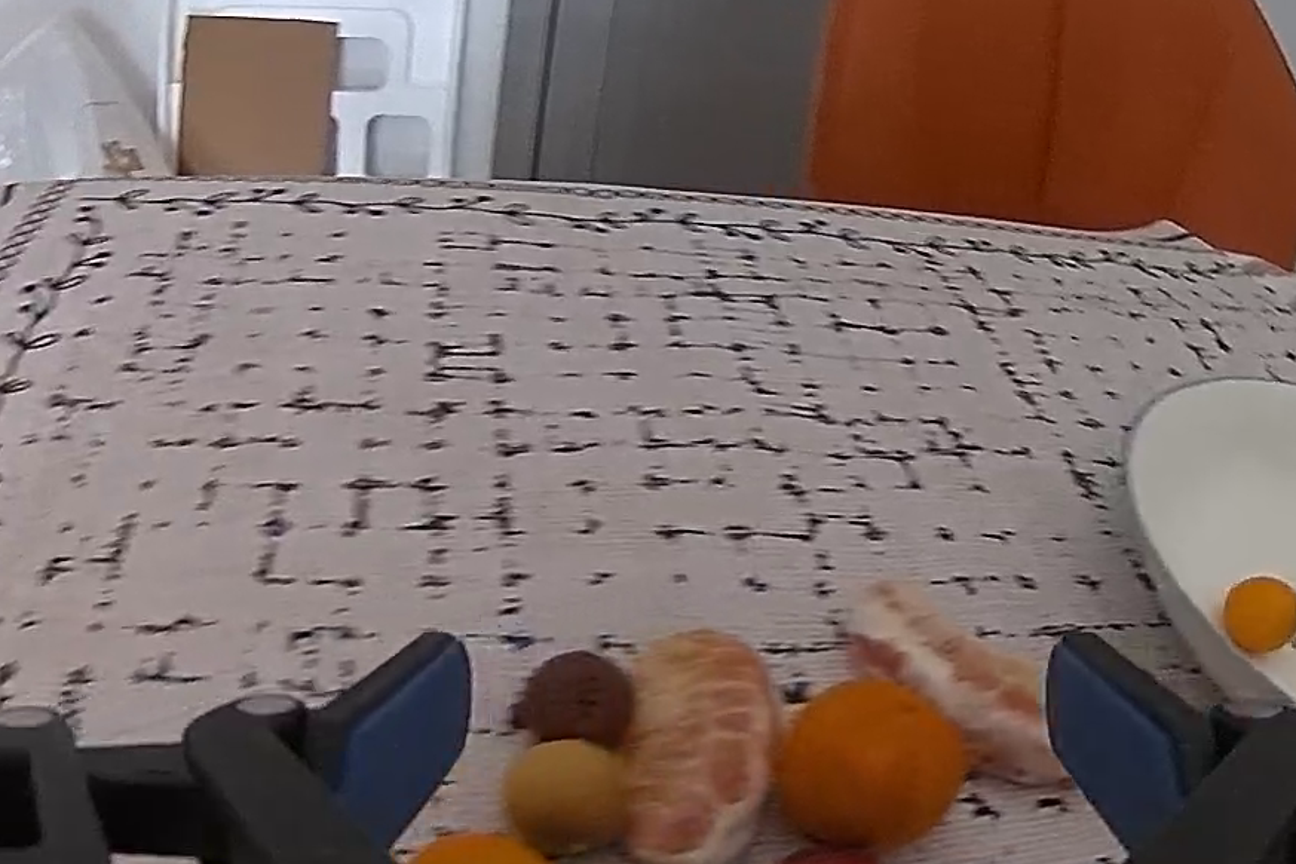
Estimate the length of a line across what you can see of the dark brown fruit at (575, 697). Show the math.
Real size ≈ 2.6 cm
Endpoints: (521, 692), (634, 704)
Size in the image = √((634 − 521)² + (704 − 692)²) = 114 px
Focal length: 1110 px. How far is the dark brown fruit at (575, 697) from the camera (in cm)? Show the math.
Distance = focal length × real size ÷ size in the image = 1110 × 2.6 ÷ 114 = 25.3 cm
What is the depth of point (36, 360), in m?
0.323
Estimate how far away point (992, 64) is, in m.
0.799
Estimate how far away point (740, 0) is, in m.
1.670
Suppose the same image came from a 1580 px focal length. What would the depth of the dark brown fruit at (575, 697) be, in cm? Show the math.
Distance = focal length × real size ÷ size in the image = 1580 × 2.6 ÷ 114 = 36.0 cm
